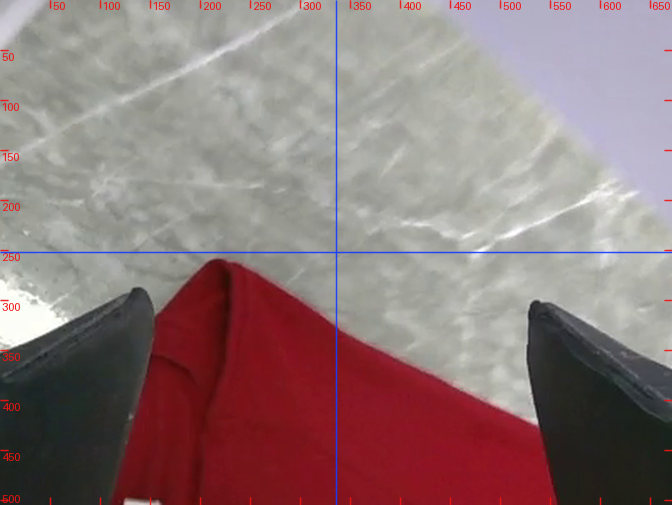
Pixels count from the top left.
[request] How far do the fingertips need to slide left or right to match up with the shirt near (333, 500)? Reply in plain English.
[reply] The side-to-side move that centers the gripper on the shirt near (333, 500) is 0.013 m left.
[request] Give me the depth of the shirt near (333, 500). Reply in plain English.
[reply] Relative to the camera, the shirt near (333, 500) sits at a depth of 0.389 m.
